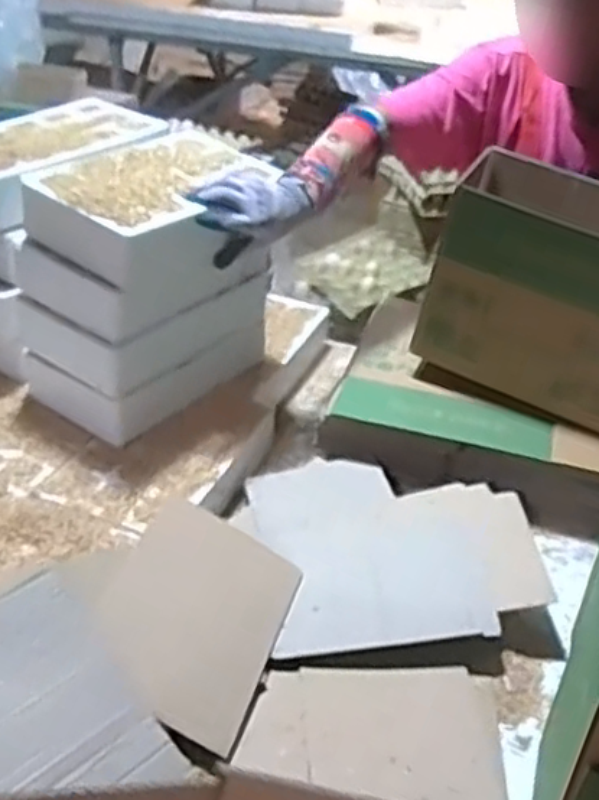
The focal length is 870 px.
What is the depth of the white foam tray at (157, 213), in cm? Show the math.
Endpoints: (23, 223), (276, 172)
Physical span ≈ 32.8 cm
Apparent span = √((276 − 23)² + (223 − 172)²) = 258 px
Distance = focal length × physical span / apparent span = 870 × 32.8 / 258 = 110.6 cm
